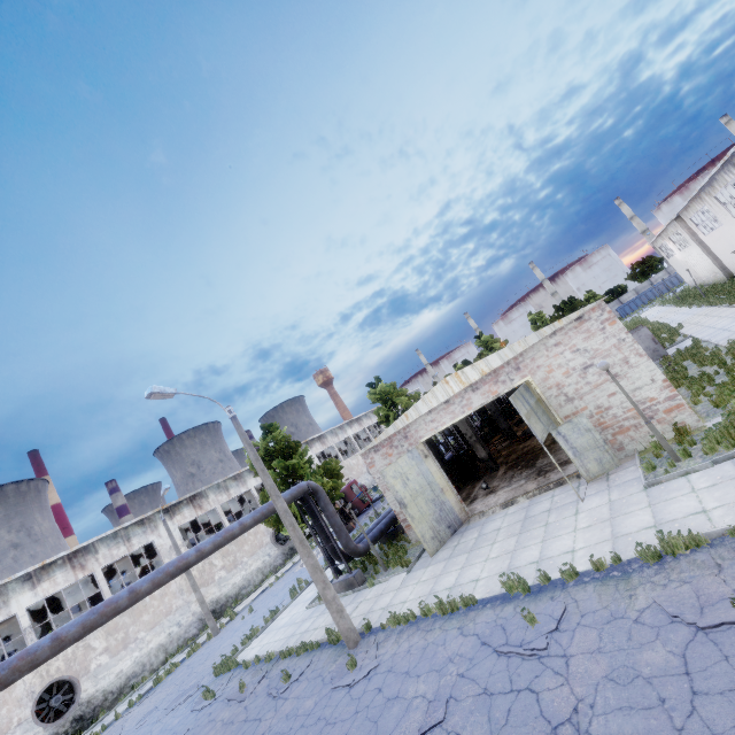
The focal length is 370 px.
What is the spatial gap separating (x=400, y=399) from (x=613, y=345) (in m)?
20.3

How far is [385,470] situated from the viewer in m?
15.4

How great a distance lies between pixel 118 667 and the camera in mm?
23906

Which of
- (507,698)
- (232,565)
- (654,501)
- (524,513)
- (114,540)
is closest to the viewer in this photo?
(507,698)

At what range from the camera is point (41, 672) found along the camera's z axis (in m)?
21.6

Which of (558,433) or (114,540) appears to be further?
(114,540)

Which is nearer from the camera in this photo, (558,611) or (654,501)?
(558,611)

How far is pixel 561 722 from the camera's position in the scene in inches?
220

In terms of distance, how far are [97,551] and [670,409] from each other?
3472 centimetres

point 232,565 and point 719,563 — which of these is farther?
point 232,565

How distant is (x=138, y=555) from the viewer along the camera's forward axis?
43156 mm

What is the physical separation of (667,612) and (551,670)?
2.20 m

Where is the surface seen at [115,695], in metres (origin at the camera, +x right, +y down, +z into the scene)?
(-15.86, 20.63, 23.12)

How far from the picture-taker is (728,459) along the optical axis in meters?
9.20

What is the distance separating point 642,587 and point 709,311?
3040 cm

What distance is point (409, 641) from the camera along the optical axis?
10.1 m

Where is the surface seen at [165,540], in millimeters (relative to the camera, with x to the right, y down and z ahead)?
(-16290, 13970, 29703)

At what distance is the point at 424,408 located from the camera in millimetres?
16406

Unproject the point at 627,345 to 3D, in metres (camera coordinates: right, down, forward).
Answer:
(8.80, -0.76, 12.43)

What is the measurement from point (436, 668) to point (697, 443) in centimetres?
970

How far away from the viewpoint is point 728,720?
14.5 feet

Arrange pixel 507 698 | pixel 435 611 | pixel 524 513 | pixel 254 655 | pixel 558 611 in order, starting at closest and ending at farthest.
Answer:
pixel 507 698 → pixel 558 611 → pixel 435 611 → pixel 524 513 → pixel 254 655

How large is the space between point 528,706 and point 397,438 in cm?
1177
